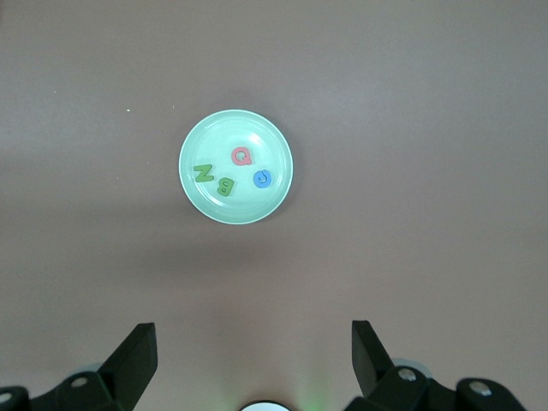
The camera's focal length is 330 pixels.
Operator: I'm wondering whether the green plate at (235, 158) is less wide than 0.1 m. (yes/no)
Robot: no
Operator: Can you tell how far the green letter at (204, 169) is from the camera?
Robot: Roughly 0.595 m.
